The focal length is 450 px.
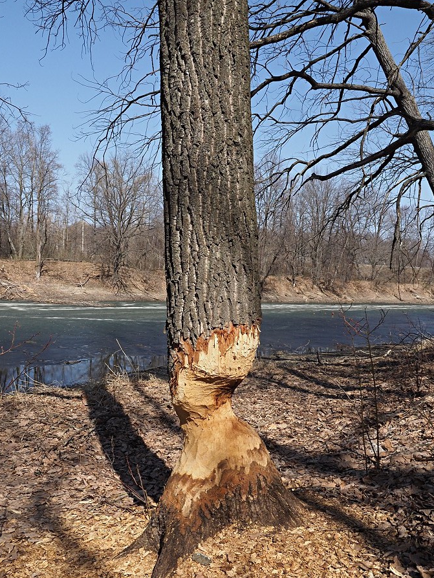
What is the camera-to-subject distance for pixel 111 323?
2154 cm

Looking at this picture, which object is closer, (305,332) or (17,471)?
(17,471)

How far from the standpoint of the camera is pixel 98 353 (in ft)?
46.1

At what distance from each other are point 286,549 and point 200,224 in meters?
1.96

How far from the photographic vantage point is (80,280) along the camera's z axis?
35979 mm

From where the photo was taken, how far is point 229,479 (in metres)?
2.78

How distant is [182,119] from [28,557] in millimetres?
2943

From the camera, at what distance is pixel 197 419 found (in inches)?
112

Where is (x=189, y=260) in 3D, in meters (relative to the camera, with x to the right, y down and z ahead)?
(-0.16, -0.17, 2.68)

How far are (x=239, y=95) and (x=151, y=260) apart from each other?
127 feet

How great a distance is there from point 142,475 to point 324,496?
1.89 m

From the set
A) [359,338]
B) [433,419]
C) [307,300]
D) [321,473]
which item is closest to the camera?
[321,473]

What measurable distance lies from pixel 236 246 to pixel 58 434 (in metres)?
4.19

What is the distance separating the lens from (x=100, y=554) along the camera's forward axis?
2.86 metres

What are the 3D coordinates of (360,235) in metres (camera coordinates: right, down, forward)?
(2.45, -0.90, 7.82)

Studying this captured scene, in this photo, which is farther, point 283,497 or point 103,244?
point 103,244

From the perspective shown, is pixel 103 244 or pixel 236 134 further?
pixel 103 244

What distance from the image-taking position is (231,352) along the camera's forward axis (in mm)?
2680

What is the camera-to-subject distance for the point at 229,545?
2586mm

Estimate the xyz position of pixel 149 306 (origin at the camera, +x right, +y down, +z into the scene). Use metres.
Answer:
(-4.56, 1.22, 30.40)

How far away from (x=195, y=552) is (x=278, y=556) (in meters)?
0.49

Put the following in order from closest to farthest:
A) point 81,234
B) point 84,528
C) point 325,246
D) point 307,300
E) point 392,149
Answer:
point 84,528 → point 392,149 → point 325,246 → point 307,300 → point 81,234

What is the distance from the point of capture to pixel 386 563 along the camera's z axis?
2.38m
